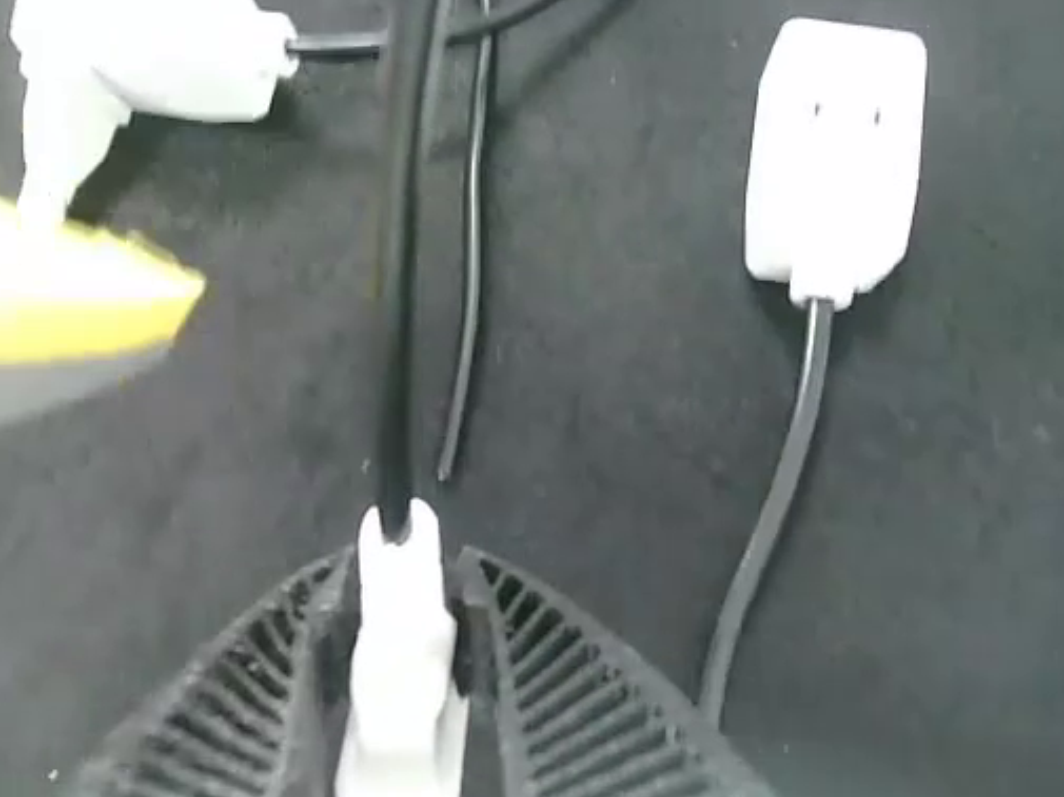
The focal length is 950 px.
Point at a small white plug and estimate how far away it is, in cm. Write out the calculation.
Location: (397, 781)
Edge pixels: (353, 662), (451, 672)
Apparent size = √((451 - 353)² + (672 - 662)²) = 99 px
Real size ≈ 1.2 cm
Depth = focal length × real size / apparent size = 950 × 1.2 / 99 = 11.5 cm
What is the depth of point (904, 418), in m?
0.194
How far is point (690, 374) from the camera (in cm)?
19.8
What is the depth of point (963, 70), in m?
0.212
